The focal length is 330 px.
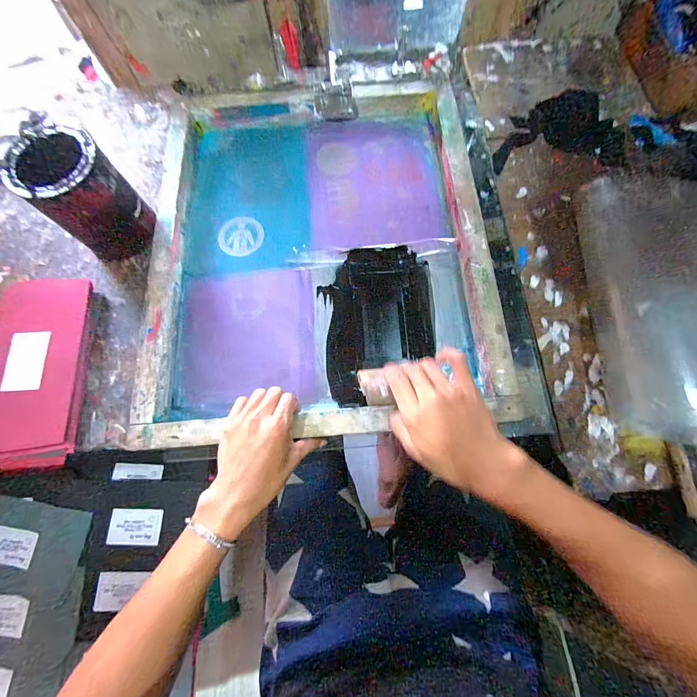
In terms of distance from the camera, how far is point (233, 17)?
58.4 centimetres

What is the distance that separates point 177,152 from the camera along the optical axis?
517mm

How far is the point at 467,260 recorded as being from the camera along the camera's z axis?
0.453 metres

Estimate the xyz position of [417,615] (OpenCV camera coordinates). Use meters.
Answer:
(0.084, 0.327, 0.409)

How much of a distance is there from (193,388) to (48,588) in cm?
40.4

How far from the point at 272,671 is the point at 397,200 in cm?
64.5

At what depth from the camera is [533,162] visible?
0.555 metres

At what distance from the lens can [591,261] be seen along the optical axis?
0.488 m

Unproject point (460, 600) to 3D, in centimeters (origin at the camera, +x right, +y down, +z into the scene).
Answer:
(13.8, 30.9, 40.9)

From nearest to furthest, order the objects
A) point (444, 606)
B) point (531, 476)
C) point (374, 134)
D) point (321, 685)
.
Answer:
point (531, 476)
point (321, 685)
point (444, 606)
point (374, 134)

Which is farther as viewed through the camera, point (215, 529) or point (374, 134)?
point (374, 134)

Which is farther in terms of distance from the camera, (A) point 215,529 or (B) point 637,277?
(B) point 637,277

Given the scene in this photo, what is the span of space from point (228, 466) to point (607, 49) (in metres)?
0.915

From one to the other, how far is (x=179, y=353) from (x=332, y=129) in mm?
439

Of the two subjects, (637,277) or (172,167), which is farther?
(172,167)

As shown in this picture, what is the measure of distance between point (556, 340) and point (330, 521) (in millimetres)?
405

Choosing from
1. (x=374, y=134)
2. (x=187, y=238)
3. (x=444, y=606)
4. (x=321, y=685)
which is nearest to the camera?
(x=321, y=685)

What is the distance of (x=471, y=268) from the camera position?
1.455 ft

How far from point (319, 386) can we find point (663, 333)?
44.2 centimetres

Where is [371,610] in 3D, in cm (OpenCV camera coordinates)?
(2.8, 32.3, 41.1)

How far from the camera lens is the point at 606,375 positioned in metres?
0.442

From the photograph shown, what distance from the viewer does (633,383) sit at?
42.7 centimetres

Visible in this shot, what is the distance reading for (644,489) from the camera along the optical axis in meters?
0.409
